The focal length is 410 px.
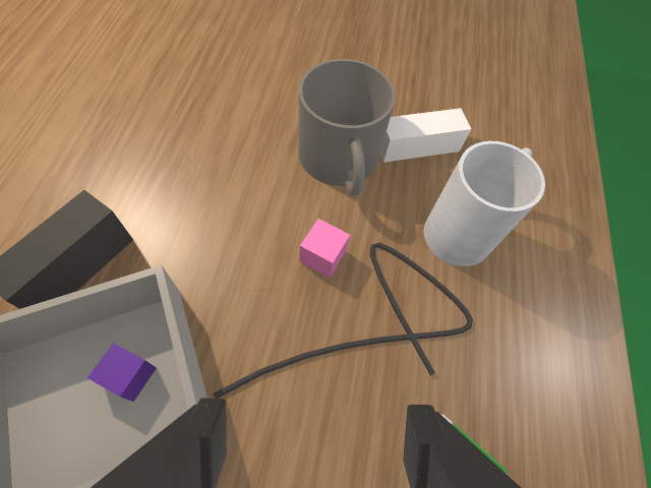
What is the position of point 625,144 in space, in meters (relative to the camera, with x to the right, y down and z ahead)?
(0.968, -0.320, 1.333)

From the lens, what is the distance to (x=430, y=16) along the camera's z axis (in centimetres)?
56.3

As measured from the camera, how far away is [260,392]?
325 millimetres

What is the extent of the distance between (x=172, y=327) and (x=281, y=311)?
96 millimetres

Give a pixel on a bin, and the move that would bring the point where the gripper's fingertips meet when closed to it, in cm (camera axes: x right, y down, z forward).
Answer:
(70, 409), offset (-18.8, 7.5, 20.0)

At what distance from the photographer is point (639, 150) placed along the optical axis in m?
1.32

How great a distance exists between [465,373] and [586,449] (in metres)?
0.10

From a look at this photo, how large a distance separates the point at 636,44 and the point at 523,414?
185.8 cm

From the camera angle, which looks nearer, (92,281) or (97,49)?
(92,281)

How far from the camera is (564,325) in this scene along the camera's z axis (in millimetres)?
368

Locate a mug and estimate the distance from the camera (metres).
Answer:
(476, 220), 0.322 metres

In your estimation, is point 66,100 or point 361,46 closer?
point 66,100

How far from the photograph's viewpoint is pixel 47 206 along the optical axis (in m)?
0.39

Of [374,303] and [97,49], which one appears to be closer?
[374,303]

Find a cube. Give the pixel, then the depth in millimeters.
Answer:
(122,372), 296 millimeters

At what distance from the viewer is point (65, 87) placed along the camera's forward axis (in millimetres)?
460

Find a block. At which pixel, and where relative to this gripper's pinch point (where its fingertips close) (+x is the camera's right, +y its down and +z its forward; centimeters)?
[323, 247], offset (0.1, -4.6, 24.4)

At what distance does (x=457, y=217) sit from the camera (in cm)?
33.5

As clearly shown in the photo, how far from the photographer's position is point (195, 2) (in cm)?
54.5

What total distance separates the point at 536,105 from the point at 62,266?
0.53 metres

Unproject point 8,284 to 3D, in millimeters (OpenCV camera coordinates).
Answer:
(-231, 29, 301)
